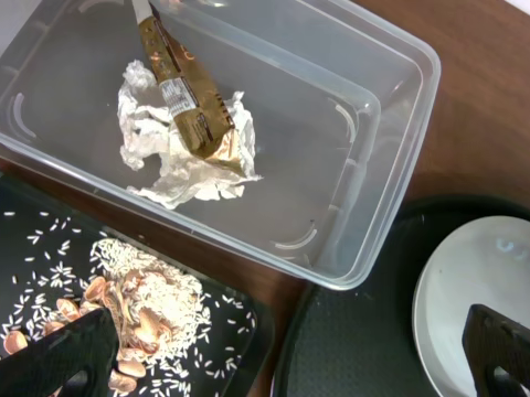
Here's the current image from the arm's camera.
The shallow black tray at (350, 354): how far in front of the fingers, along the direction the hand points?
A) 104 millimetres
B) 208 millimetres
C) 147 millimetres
C)

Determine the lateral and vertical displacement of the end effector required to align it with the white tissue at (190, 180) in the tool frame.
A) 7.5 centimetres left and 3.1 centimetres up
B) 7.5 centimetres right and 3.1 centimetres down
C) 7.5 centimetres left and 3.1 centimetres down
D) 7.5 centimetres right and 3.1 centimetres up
C)

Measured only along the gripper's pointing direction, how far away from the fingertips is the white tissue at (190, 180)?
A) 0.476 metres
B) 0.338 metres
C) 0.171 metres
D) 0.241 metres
C)

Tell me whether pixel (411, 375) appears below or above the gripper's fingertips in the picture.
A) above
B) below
B)

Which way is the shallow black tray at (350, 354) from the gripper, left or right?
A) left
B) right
B)

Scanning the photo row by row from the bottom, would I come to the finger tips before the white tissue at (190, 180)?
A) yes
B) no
A)

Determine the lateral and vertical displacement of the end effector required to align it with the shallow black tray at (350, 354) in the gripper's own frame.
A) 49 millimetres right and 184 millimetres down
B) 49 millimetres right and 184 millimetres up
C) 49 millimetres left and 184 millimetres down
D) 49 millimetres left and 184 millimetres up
A)

